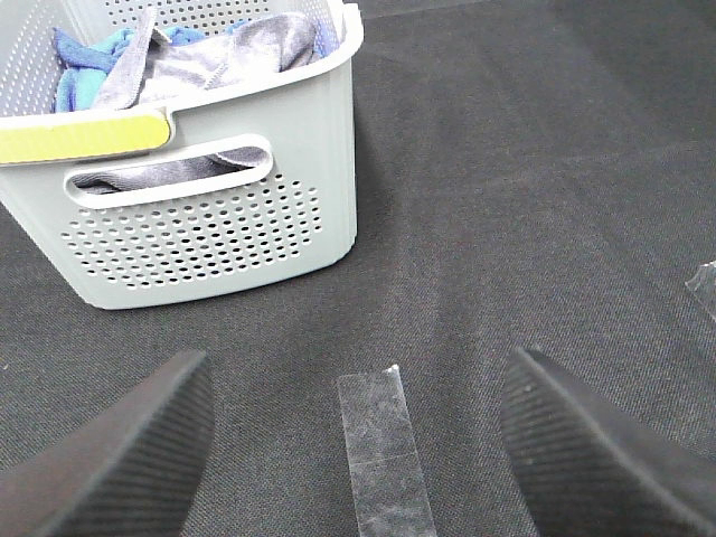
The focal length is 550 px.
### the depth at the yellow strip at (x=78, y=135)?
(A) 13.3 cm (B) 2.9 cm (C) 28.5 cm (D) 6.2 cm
(C)

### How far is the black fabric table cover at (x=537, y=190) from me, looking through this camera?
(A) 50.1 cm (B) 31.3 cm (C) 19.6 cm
(A)

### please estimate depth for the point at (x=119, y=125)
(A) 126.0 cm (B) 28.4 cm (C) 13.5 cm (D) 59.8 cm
(B)

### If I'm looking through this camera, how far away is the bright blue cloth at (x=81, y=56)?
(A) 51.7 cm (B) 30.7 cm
(A)

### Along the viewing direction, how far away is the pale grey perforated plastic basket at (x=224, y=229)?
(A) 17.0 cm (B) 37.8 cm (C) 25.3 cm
(B)

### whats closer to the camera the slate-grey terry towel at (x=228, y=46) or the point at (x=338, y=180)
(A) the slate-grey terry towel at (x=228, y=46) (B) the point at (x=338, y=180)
(B)

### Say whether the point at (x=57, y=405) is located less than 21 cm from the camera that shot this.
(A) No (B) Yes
(A)

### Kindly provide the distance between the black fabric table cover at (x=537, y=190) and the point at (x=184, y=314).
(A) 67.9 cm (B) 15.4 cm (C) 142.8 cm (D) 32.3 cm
(D)

